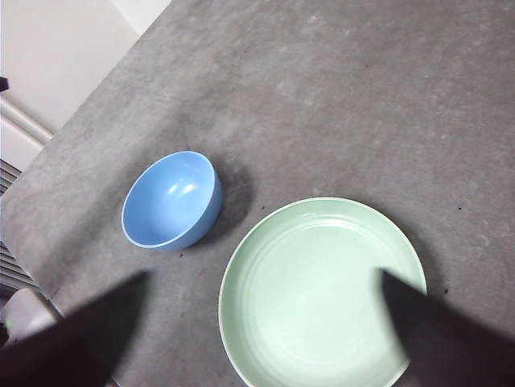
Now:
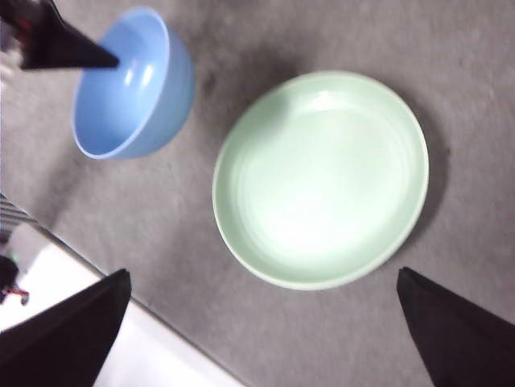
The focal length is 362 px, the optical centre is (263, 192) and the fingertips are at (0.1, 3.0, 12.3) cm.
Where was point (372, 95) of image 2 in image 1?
[376, 224]
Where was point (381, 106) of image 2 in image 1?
[384, 235]
